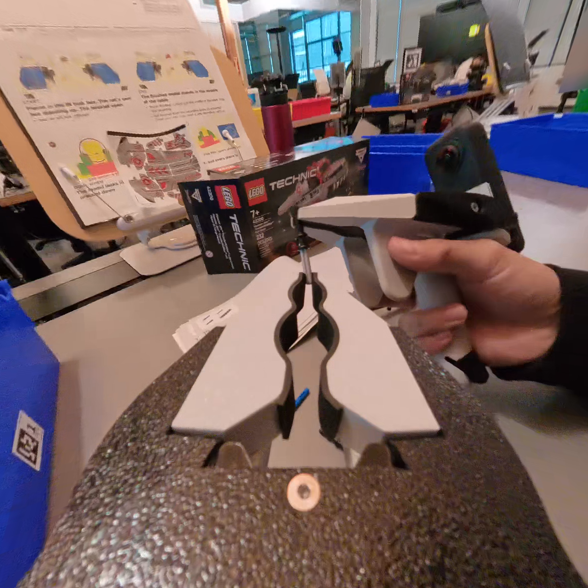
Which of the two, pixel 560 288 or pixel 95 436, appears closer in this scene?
pixel 560 288

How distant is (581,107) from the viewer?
1.09m

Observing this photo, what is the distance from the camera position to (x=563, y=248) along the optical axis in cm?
37.7

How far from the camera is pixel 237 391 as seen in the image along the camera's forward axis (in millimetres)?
73

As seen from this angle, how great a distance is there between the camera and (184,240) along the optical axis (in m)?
0.55

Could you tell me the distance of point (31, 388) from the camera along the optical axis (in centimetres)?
24.5

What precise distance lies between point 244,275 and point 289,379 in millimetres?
368

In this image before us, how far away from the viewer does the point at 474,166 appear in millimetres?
207

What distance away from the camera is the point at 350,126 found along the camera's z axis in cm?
371.9

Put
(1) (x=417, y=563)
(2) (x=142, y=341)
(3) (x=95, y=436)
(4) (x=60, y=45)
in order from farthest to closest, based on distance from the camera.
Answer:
(4) (x=60, y=45)
(2) (x=142, y=341)
(3) (x=95, y=436)
(1) (x=417, y=563)

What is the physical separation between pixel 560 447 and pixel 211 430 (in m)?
0.25

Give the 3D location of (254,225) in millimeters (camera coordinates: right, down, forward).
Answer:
(-55, -95, 391)

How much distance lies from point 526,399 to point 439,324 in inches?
4.69

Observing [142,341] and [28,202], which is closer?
[142,341]

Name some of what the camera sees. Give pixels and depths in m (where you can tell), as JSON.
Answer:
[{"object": "thin grey axle", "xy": [305, 260], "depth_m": 0.148}, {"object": "open instruction booklet", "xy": [206, 324]}, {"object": "small blue pin", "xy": [302, 398], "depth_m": 0.240}, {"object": "black set box", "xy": [280, 207], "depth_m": 0.407}]

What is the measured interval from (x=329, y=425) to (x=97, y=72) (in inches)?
20.86

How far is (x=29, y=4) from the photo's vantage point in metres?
0.36

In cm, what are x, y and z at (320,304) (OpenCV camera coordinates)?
(1.1, 0.4, 10.8)
